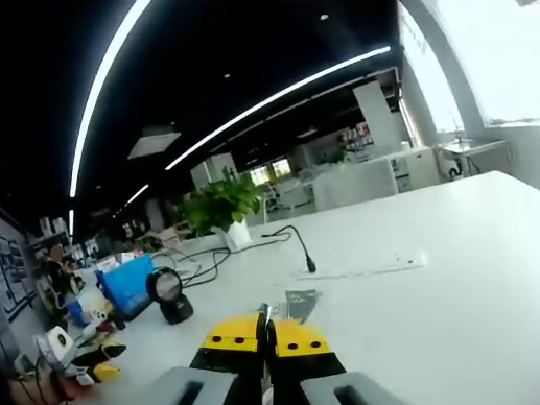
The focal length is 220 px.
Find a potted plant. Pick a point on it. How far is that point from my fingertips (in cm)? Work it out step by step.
Where the fingertips would meet: pixel (294, 299), depth ≈ 12.8 cm
Potted plant: pixel (217, 207), depth ≈ 89.7 cm
Ahead = object depth - fingertip depth = 89.7 - 12.8 = 76.9 cm
Right of the fingertips ≈ -25.4 cm
Down from the fingertips ≈ -6.5 cm
Total distance = √(ahead² + right² + down²) = √(76.9² + (-25.4)² + (-6.5)²) = 81.2 cm
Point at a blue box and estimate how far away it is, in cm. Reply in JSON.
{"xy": [124, 286], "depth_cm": 62.6}
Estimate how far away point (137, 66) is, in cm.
180.2
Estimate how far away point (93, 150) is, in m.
2.985
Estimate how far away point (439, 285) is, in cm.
27.0
